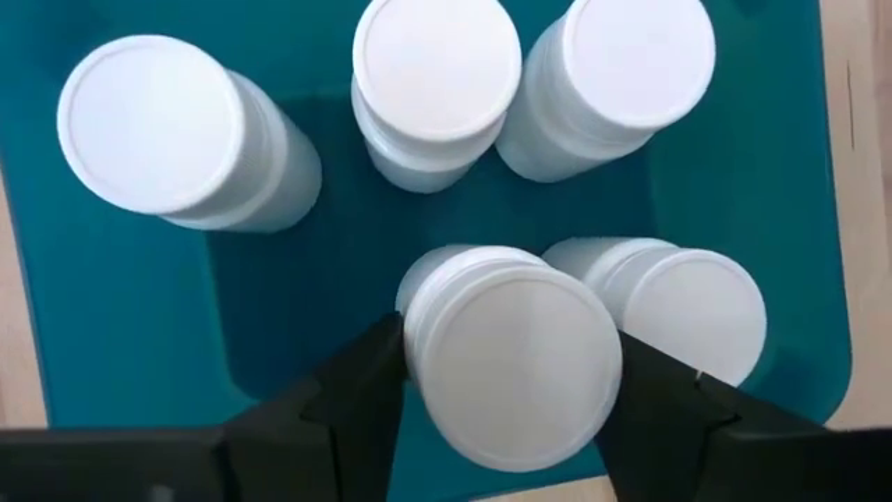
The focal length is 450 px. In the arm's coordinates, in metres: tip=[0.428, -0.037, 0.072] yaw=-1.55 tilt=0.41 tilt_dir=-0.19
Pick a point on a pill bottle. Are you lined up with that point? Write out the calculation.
Pill bottle: pixel (514, 366)
Going straight down, the gripper lands at: (491, 334)
Error right in the image ≈ -0.001 m
Error up in the image ≈ -0.003 m
Image right, in the arm's axes = (cos(yaw), sin(yaw)) = (cos(-1.55), sin(-1.55)) = (0.021, -1.000)
Image up, in the arm's axes = (-sin(yaw), cos(yaw)) = (1.000, 0.021)
Move = error right × image right + error up × image up = -0.001 × (0.021, -1.000) + (-0.003) × (1.000, 0.021) = (-0.003, 0.001) m
Goal = tip + move = (0.428, -0.037) + (-0.003, 0.001) = (0.425, -0.036) m
Length of the move = √((-0.003)² + 0.001²) = 0.003 m
Lined up (within 0.02 m)? 0.003 < 0.02, so yes
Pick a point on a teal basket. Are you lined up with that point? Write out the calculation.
Teal basket: pixel (126, 307)
Going straight down, the gripper lands at: (491, 334)
Error right in the image ≈ -0.093 m
Error up in the image ≈ 0.006 m
Image right, in the arm's axes = (cos(yaw), sin(yaw)) = (cos(-1.55), sin(-1.55)) = (0.021, -1.000)
Image up, in the arm's axes = (-sin(yaw), cos(yaw)) = (1.000, 0.021)
Move = error right × image right + error up × image up = -0.093 × (0.021, -1.000) + 0.006 × (1.000, 0.021) = (0.004, 0.093) m
Goal = tip + move = (0.428, -0.037) + (0.004, 0.093) = (0.432, 0.056) m
Length of the move = √(0.004² + 0.093²) = 0.093 m
Lined up (within 0.02 m)? 0.093 ≥ 0.02, so no
